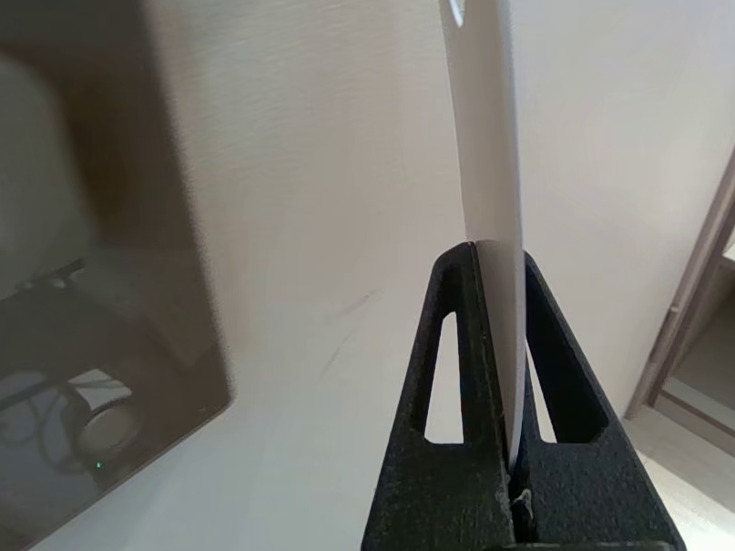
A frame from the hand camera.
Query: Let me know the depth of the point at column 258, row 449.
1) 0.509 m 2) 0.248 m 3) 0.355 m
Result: 2
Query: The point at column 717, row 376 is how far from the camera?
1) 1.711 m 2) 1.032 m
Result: 2
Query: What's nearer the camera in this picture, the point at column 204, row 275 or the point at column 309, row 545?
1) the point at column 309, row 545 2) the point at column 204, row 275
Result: 2
